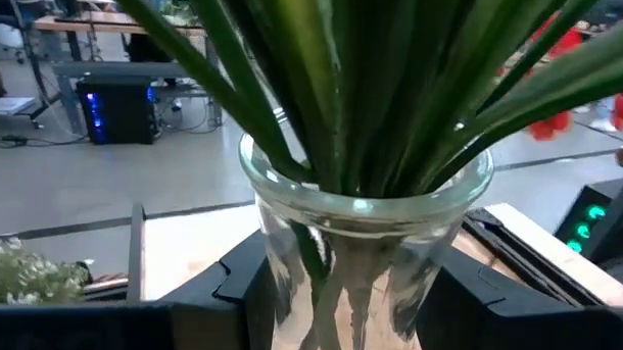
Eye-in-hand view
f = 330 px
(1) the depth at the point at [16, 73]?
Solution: 3.198 metres.
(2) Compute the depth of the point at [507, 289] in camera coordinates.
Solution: 0.064 metres.
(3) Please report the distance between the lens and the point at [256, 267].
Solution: 0.072 metres.
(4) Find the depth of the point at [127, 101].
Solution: 2.549 metres.
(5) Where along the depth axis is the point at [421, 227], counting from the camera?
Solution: 0.060 metres.
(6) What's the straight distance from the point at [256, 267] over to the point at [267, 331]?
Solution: 0.021 metres.
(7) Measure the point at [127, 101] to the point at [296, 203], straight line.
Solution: 2.918 metres.
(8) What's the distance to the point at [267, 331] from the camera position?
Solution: 0.081 metres.
